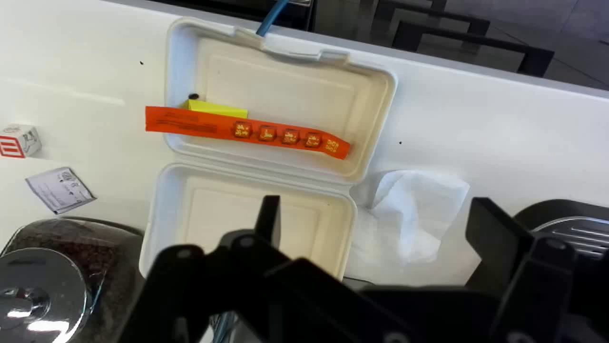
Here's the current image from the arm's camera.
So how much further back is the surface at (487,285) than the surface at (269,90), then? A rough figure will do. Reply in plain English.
Around 11 cm deeper.
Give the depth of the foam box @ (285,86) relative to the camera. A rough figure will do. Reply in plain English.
38 cm.
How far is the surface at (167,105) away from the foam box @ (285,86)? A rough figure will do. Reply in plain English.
Roughly 12 cm in a straight line.
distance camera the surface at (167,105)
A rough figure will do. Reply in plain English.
Looks like 35 cm.
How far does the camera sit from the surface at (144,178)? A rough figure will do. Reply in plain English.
Maybe 46 cm.
